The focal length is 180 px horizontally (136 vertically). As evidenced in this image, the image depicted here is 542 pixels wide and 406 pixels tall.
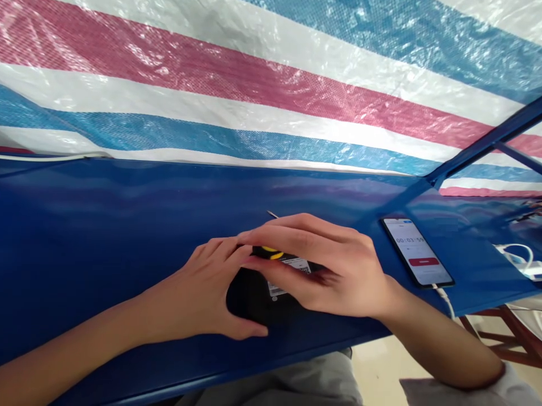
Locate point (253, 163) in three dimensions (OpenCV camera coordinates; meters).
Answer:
(-0.035, -0.116, 0.404)

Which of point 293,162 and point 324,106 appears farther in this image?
point 293,162

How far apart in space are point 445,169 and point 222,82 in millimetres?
585

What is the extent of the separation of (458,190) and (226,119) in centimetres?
88.2

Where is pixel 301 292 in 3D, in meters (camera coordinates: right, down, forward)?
(0.020, 0.076, 0.111)

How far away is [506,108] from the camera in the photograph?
27.8cm

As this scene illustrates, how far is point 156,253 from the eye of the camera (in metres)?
0.551

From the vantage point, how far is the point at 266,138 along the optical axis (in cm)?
36.5

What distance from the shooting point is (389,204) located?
0.579m

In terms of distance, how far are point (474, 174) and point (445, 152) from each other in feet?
0.981

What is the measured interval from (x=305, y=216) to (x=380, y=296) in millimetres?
91

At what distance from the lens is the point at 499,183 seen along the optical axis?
599mm

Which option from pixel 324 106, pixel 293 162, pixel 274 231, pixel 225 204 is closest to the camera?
pixel 274 231

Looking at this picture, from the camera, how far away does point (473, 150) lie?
14.16 inches

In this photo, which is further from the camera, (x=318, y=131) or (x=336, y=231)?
(x=318, y=131)

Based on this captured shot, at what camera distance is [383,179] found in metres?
0.524

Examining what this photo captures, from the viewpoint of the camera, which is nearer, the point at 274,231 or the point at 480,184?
the point at 274,231

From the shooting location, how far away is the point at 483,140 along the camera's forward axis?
340 mm

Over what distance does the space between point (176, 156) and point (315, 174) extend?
32.3 cm

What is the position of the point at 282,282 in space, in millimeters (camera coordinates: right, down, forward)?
(8, 67, 114)

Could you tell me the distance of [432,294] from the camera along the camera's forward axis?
0.236 m

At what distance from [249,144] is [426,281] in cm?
44.0

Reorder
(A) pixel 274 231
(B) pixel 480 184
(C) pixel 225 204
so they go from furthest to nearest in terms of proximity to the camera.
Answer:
(B) pixel 480 184, (C) pixel 225 204, (A) pixel 274 231
